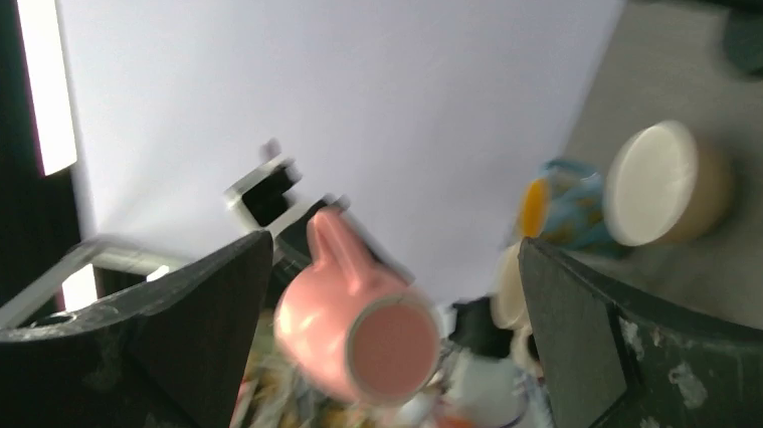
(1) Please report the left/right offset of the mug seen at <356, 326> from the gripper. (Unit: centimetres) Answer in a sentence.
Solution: The left/right gap between the gripper fingers and the mug seen at <356, 326> measures 1.9 cm left.
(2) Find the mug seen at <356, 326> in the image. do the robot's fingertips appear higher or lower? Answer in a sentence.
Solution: In the image, the robot's fingertips appear higher than the mug seen at <356, 326>.
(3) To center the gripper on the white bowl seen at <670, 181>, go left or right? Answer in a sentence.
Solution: To bring the tool in line with the white bowl seen at <670, 181>, nudge it right.
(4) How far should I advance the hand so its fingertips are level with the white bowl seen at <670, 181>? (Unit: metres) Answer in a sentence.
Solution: Along the tool axis, the white bowl seen at <670, 181> sits beyond the tool tip by 0.198 m.
